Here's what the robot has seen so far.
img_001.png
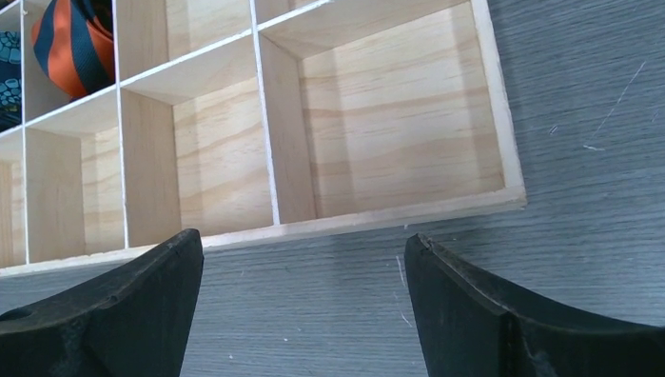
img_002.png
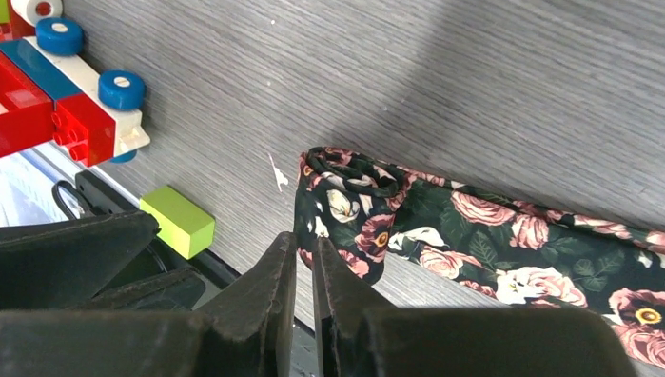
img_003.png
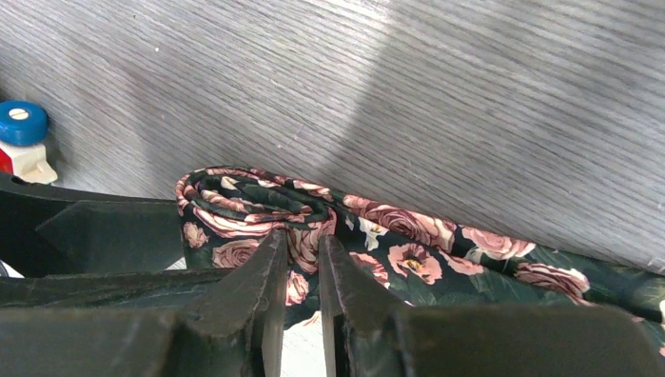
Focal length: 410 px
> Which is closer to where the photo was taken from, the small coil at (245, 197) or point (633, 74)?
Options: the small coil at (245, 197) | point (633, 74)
point (633, 74)
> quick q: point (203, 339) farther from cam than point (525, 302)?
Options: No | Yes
No
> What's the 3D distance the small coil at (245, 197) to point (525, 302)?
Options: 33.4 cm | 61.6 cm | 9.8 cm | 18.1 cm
9.8 cm
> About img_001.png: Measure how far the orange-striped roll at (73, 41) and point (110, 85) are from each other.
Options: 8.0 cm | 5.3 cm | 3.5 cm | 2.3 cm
3.5 cm
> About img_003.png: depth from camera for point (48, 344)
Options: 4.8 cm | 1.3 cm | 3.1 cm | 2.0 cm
3.1 cm
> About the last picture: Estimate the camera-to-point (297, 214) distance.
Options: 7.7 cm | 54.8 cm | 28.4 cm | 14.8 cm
14.8 cm
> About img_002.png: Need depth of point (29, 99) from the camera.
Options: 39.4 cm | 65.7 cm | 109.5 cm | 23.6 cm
23.6 cm
